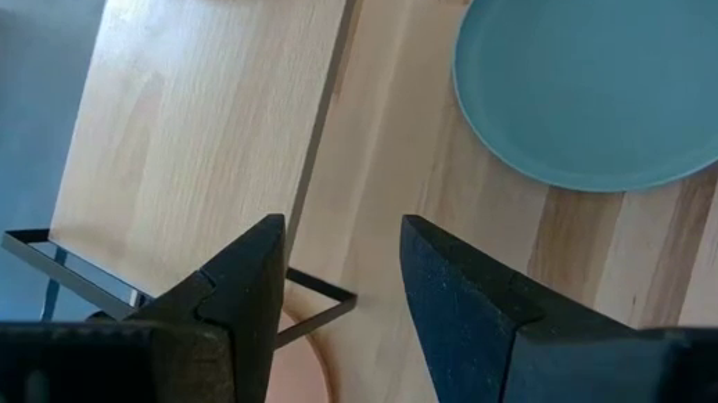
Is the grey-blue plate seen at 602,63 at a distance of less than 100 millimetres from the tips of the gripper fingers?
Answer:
no
